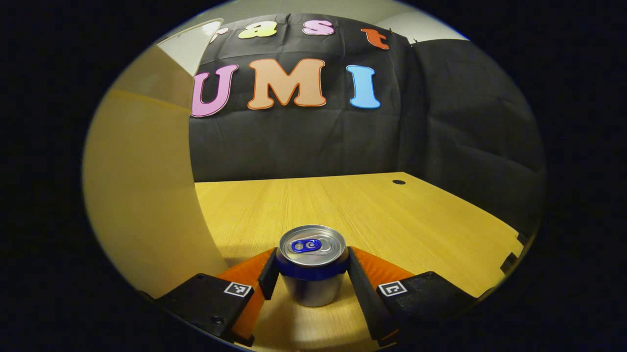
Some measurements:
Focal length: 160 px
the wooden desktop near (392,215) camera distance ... 33 cm
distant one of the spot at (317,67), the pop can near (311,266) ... the spot at (317,67)
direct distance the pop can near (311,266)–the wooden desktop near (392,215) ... 31 cm
